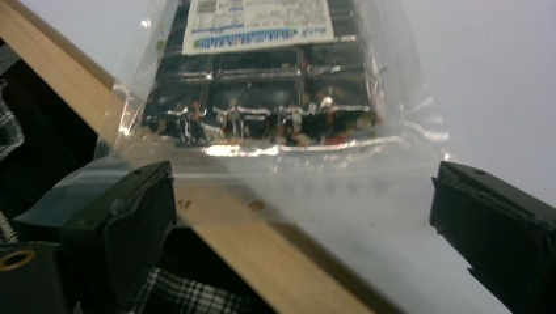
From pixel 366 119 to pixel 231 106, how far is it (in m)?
0.07

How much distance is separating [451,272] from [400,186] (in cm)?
4.8

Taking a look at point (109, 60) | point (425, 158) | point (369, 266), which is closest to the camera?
point (369, 266)

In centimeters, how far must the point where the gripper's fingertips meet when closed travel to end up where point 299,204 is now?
4.8

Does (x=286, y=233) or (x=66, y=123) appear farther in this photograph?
(x=66, y=123)

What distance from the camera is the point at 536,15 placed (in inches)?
8.09

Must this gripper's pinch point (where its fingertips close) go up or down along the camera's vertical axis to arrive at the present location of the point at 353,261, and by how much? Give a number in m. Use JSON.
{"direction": "down", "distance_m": 0.044}

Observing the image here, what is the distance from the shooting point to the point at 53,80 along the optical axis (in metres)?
0.23

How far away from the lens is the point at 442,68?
19.1 cm

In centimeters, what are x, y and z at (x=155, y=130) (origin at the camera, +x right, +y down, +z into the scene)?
(-6.8, -1.6, 15.9)

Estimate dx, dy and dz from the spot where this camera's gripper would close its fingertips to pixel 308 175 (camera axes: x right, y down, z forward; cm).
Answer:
(0.9, 0.2, 4.6)

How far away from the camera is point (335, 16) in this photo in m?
0.18

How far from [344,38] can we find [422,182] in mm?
95

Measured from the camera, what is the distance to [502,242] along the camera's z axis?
0.07 metres

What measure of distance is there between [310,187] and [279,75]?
0.215 ft

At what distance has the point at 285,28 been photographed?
177mm

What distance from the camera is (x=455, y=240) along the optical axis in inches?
3.25

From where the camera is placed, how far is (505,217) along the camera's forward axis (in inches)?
2.61

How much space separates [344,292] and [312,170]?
0.208 ft

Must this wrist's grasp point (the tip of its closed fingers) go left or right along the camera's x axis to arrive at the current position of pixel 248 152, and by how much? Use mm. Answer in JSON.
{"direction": "left", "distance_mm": 25}

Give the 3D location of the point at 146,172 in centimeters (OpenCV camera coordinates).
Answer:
(-3.9, 0.4, 8.5)

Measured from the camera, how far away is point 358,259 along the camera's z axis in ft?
0.47

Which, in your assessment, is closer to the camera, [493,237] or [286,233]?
[493,237]

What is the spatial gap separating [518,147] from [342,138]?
10.5 cm

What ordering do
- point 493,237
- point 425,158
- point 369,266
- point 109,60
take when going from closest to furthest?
point 493,237 < point 369,266 < point 425,158 < point 109,60

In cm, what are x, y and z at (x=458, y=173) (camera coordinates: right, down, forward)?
(5.4, 0.5, 8.5)

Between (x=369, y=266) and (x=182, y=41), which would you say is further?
(x=182, y=41)
